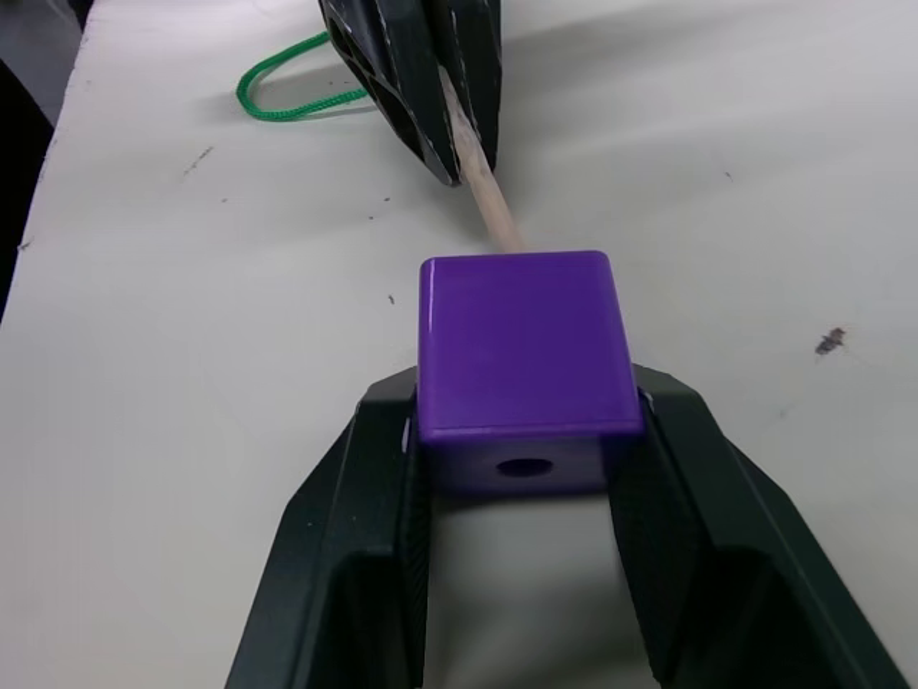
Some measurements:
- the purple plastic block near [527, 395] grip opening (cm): 3
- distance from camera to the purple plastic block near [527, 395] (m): 0.07
